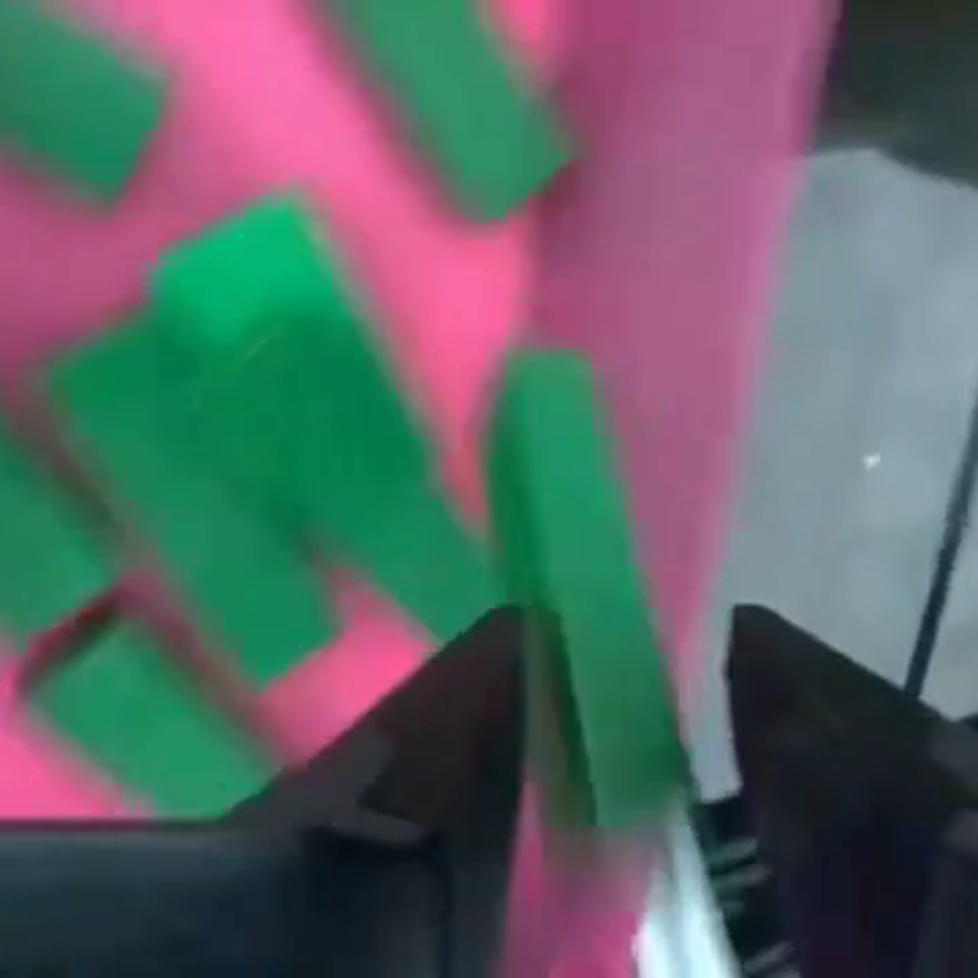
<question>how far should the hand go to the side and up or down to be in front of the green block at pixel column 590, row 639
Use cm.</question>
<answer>left: 0.6 cm, up: 0.4 cm</answer>
